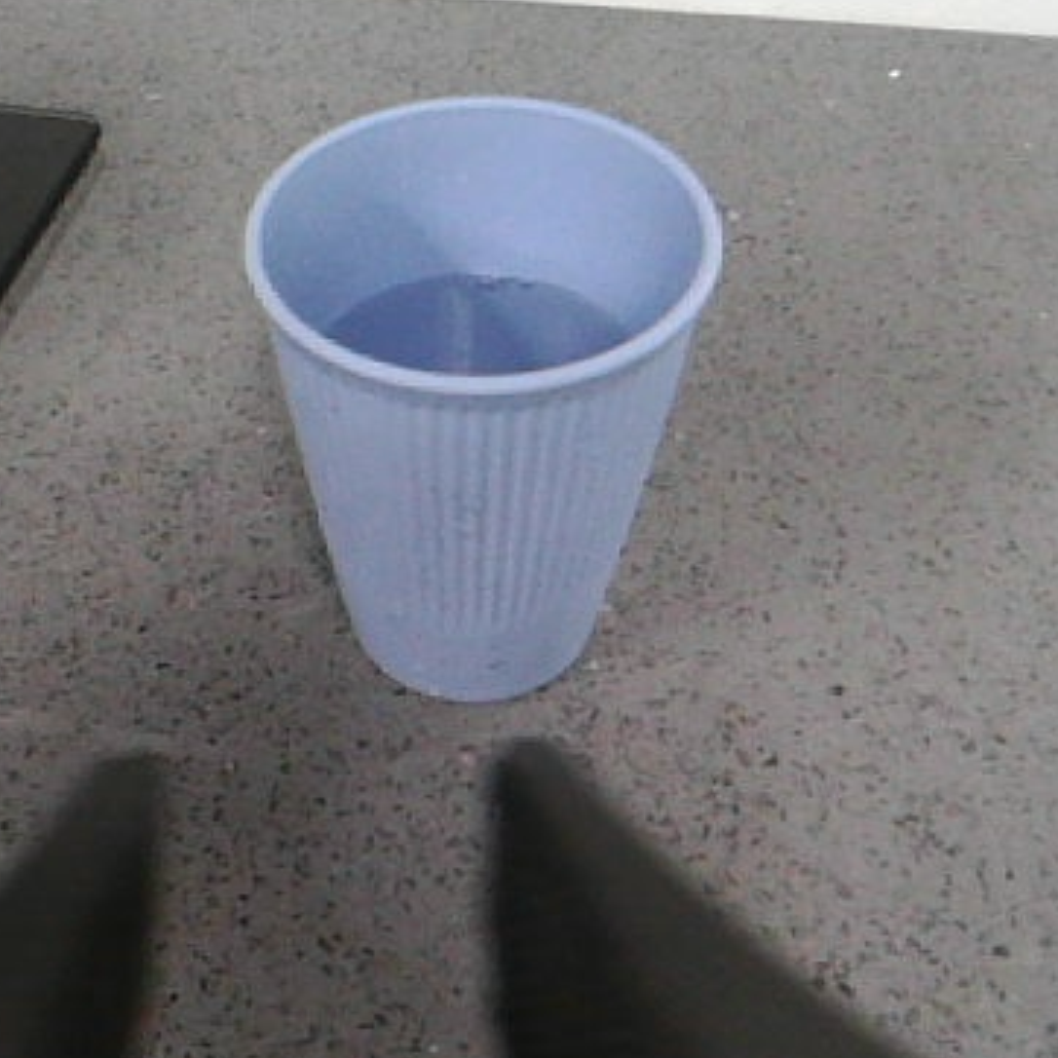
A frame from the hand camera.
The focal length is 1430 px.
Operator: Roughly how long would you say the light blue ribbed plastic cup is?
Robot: 114 millimeters
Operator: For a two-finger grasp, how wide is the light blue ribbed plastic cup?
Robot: 74 millimeters
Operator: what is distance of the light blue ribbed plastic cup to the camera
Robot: 219 millimeters
